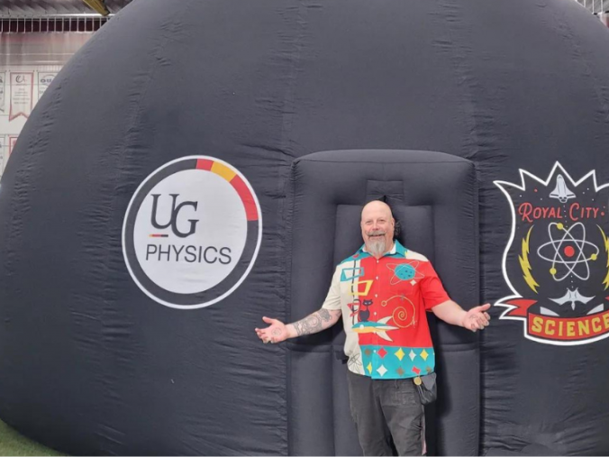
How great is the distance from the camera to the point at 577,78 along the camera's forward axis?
11.7 feet

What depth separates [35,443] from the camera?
3.89 m

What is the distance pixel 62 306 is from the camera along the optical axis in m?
3.59

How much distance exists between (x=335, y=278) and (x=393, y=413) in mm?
671

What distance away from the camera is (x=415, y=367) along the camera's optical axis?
8.81ft

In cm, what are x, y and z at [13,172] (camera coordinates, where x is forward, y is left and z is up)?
(417, 199, 38)

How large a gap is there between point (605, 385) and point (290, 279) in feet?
6.00

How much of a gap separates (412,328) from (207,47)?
2.07 metres

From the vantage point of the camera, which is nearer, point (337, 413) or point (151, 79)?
point (337, 413)

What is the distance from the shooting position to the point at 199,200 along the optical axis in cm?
331

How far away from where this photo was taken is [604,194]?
3341 mm

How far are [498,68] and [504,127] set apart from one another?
382mm

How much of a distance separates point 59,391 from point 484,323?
2.52 m

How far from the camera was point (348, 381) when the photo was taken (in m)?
2.91

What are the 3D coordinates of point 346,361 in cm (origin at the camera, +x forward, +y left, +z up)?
(303, -21, -67)

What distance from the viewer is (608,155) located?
3.42 m

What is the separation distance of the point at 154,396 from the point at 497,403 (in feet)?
6.06

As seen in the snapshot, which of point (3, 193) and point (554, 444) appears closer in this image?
point (554, 444)

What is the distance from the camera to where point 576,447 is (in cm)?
323

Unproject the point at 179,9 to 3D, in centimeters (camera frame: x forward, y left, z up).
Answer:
(388, 80, 140)
